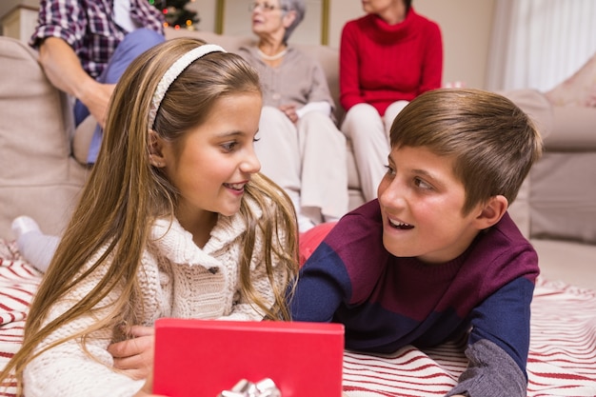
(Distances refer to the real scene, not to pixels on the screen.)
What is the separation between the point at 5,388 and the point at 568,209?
2179mm

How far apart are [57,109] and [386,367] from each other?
125 centimetres

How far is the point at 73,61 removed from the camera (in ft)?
4.98

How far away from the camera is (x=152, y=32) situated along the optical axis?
1624mm

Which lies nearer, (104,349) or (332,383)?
(332,383)

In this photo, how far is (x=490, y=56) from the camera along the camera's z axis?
389cm

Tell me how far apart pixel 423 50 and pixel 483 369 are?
171 centimetres

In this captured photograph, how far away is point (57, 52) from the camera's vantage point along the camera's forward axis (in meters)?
1.52

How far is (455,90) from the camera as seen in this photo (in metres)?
0.81

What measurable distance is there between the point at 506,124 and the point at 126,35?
127 centimetres

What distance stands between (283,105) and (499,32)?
2.45 metres

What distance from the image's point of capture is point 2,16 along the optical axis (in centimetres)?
372

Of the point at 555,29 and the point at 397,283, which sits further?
the point at 555,29

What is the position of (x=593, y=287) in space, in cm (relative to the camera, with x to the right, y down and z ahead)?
(86, 26, 163)

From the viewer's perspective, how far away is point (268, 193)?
90 centimetres

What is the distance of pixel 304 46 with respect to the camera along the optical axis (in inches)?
97.7

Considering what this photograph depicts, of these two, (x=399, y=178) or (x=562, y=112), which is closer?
(x=399, y=178)

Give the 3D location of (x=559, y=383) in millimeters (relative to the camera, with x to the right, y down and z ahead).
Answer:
(385, 272, 829)

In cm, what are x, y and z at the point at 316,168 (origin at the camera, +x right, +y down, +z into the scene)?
(6, -9, 168)

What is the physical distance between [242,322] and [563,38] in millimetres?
3514

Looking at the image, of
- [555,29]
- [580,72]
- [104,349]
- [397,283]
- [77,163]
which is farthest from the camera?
[555,29]

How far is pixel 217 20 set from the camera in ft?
12.9

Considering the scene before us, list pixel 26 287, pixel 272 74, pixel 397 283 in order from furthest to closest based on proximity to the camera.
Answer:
pixel 272 74 → pixel 26 287 → pixel 397 283
